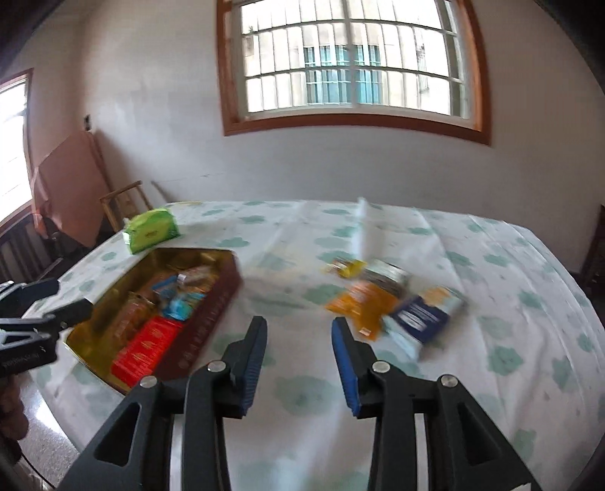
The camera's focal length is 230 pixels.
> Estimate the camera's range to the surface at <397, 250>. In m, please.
0.39 metres
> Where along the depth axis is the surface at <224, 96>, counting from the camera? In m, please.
1.08 metres
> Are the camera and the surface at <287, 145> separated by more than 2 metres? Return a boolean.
false
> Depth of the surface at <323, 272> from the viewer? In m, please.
0.35 metres
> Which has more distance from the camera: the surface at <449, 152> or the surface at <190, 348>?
the surface at <449, 152>
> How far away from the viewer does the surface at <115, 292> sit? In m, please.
0.27 metres
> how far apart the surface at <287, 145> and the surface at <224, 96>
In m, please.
0.52 metres
